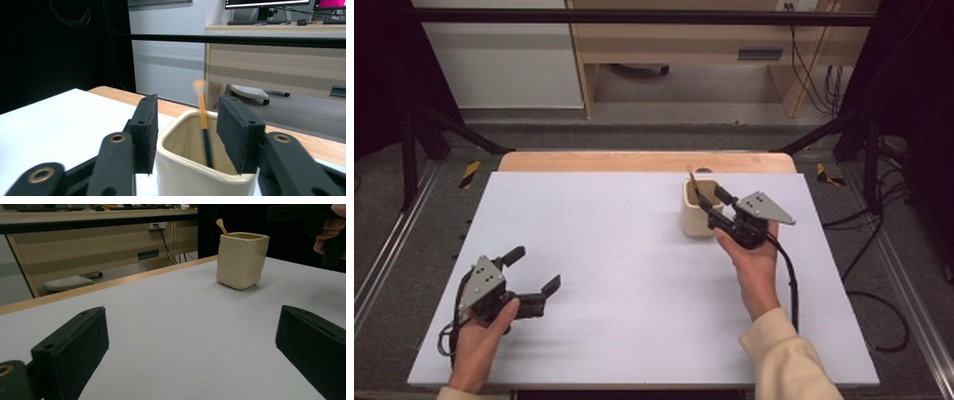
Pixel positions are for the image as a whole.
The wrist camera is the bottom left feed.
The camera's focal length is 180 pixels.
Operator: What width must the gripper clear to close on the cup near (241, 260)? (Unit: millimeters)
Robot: Width-wise, the cup near (241, 260) comes in at 99mm.
